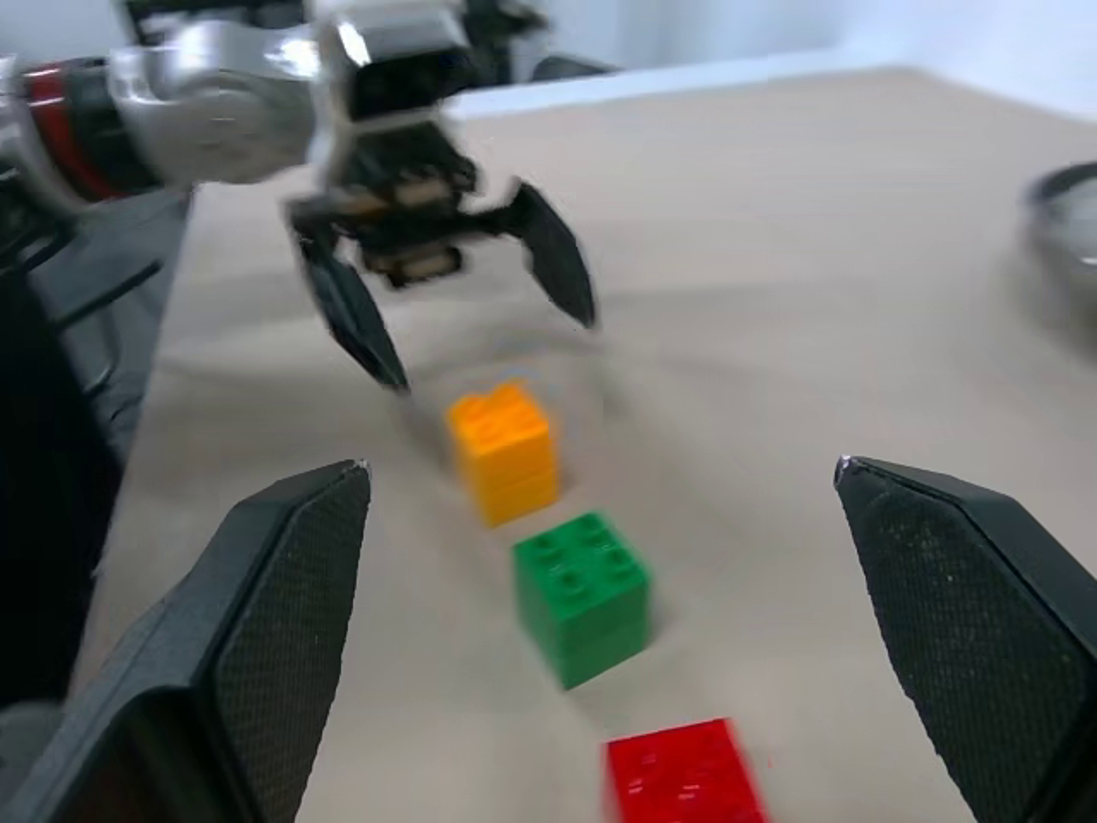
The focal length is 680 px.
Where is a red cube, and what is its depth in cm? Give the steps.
Location: (684, 775)
Endpoints: (607, 769), (749, 769)
Size in pixels = 749 - 607 = 142 px
Real size: about 3.1 cm
Depth = focal length * real size / size in pixels = 680 * 3.1 / 142 = 14.8 cm
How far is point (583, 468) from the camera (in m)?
0.279
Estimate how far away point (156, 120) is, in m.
0.289
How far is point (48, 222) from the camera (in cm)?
32.8
